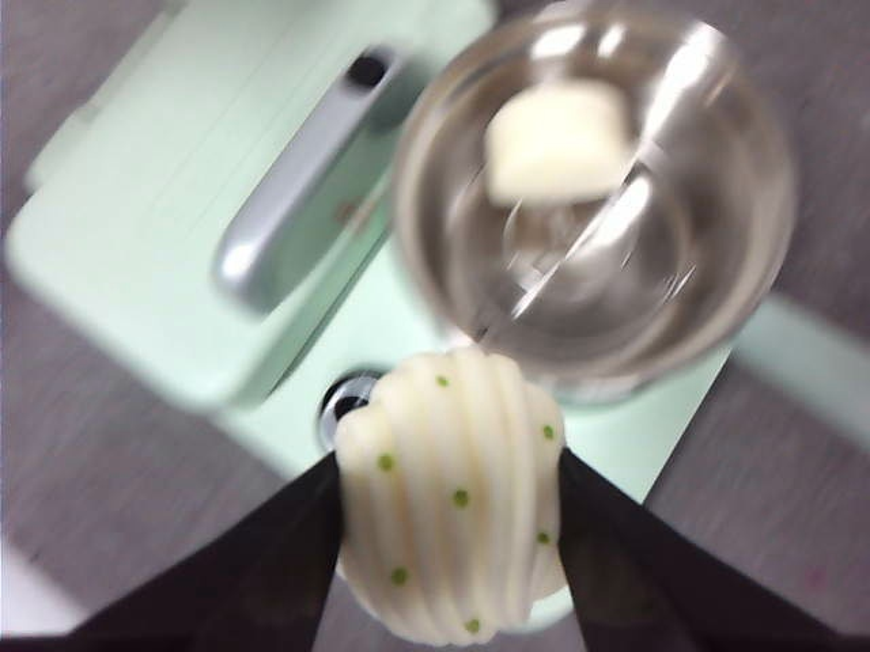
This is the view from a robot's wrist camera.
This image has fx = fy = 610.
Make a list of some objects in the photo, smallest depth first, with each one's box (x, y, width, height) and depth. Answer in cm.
- white butter block: [485, 79, 148, 127]; 25.7 cm
- stainless steel bowl: [393, 4, 402, 395]; 26.0 cm
- mint green stand mixer: [5, 0, 724, 501]; 30.9 cm

